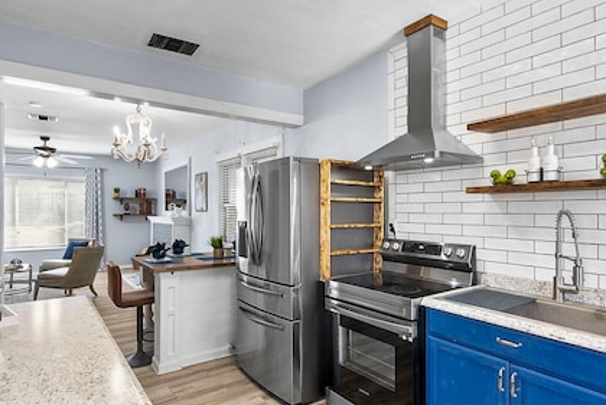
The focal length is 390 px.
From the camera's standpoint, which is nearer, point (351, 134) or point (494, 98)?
point (494, 98)

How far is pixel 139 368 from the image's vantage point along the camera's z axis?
349 centimetres

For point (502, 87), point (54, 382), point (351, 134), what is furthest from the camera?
point (351, 134)

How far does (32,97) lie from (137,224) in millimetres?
5359

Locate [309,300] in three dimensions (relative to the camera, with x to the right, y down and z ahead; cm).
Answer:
(5, 71, 286)

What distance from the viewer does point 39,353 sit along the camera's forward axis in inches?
54.4

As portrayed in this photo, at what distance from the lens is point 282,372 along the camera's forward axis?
286cm

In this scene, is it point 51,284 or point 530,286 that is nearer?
point 530,286

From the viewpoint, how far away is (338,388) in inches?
106

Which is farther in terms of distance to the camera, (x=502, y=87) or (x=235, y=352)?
(x=235, y=352)

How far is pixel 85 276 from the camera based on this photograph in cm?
597

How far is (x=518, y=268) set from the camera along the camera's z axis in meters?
2.33

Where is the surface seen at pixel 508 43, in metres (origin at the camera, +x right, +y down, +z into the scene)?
(1.28, -0.99, 2.43)

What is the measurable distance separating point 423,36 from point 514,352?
2.04 metres

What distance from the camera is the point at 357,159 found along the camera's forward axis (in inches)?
136

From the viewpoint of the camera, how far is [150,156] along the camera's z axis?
4604 millimetres

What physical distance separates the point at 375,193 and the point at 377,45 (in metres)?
1.18

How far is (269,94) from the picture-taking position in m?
3.95

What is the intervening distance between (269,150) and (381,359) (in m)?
3.10

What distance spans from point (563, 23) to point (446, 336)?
1834mm

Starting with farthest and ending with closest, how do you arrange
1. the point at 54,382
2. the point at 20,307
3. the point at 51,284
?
the point at 51,284
the point at 20,307
the point at 54,382

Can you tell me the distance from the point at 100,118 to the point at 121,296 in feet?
10.3

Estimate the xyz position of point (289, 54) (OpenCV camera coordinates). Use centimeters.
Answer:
(-11, -123, 326)
